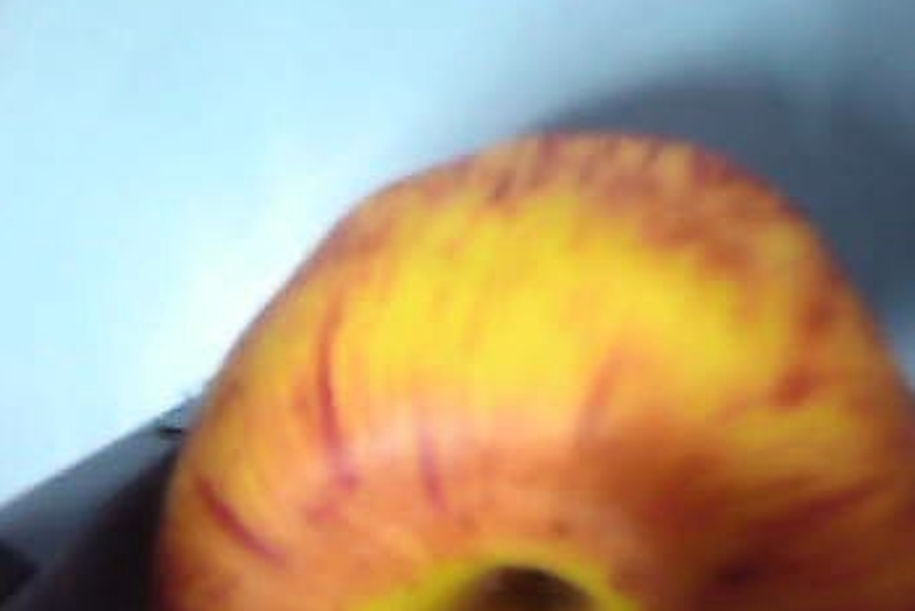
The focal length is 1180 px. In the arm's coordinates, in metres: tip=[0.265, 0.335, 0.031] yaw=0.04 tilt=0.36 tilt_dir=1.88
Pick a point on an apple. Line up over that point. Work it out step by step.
Apple: at (570, 447)
Spot straight below the gripper: (557, 420)
Gap right in the picture: about 0.005 m
Gap up in the picture: about 0.010 m (measured parallel to the ground, though from here the point appears below the landing spot)
Picture right, in the arm's axes = (cos(yaw), sin(yaw)) = (cos(0.04), sin(0.04)) = (0.999, 0.040)
Picture up, in the arm's axes = (-sin(yaw), cos(yaw)) = (-0.040, 0.999)
Move = gap right * picture right + gap up * picture up = 0.005 * (0.999, 0.040) + 0.010 * (-0.040, 0.999) = (0.005, 0.010) m
Target = tip + move = (0.265, 0.335) + (0.005, 0.010) = (0.270, 0.345) m
Distance to move = sqrt(0.005^2 + 0.010^2) = 0.011 m
Lined up before moving (within 0.02 m)? 0.011 < 0.02, so yes
